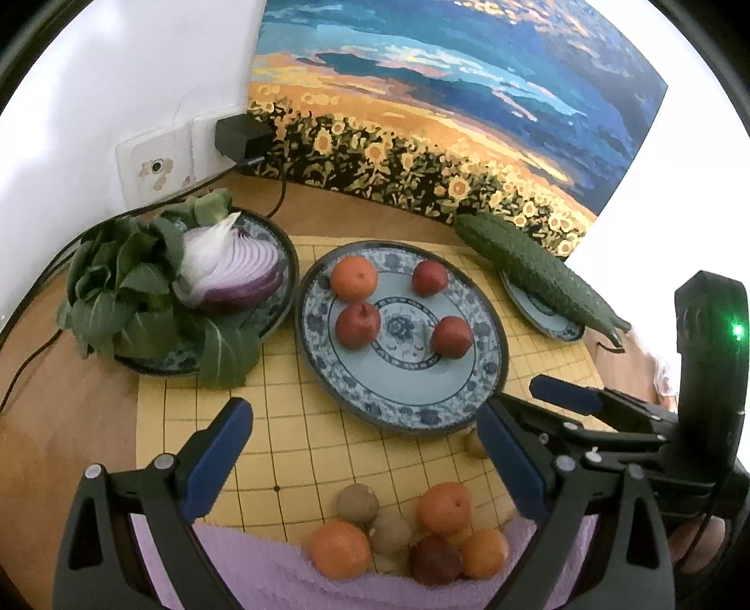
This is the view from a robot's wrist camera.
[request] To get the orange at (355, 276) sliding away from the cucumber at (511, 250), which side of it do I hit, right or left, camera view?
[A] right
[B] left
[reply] [A] right
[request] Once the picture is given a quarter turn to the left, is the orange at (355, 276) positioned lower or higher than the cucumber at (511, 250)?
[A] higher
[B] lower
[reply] [B] lower
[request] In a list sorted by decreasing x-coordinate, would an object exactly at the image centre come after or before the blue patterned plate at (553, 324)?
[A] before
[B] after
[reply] [B] after
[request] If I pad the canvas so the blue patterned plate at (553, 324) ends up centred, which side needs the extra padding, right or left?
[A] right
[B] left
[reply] [A] right
